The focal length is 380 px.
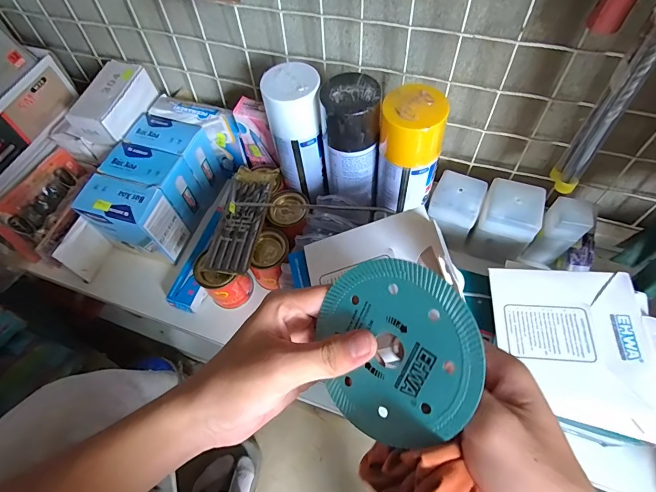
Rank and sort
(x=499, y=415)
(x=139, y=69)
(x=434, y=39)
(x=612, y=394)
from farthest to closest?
(x=139, y=69)
(x=434, y=39)
(x=612, y=394)
(x=499, y=415)

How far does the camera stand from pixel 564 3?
342 millimetres

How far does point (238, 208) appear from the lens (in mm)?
473

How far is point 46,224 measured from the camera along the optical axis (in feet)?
1.57

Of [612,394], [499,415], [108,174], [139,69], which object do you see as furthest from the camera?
[139,69]

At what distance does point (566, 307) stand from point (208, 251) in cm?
38.5

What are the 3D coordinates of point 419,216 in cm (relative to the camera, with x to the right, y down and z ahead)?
(8.9, -2.9, 36.7)

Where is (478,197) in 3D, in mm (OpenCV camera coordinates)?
(174, -56, 440)

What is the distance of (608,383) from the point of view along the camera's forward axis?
32.9 centimetres

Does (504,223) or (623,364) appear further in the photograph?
(504,223)

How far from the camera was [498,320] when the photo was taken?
0.36 meters

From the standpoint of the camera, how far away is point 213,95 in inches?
23.42

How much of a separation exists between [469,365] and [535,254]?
13.79 inches

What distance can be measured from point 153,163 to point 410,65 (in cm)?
33.5

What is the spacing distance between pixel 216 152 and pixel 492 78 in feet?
1.21

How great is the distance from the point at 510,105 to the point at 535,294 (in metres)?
0.22

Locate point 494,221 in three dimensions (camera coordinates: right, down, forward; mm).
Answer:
(190, -28, 435)

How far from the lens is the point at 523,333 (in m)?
0.35

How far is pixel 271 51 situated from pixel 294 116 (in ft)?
0.47

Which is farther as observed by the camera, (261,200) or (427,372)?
(261,200)

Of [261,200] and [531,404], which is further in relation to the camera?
[261,200]

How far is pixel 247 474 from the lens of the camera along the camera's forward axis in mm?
676

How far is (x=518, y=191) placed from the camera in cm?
43.5
